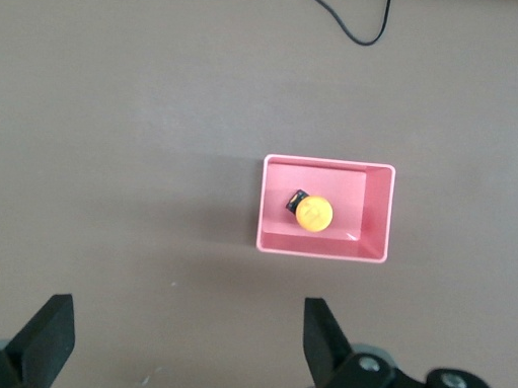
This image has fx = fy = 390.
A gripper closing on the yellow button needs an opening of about 4 cm.
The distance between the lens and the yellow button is 42 cm.
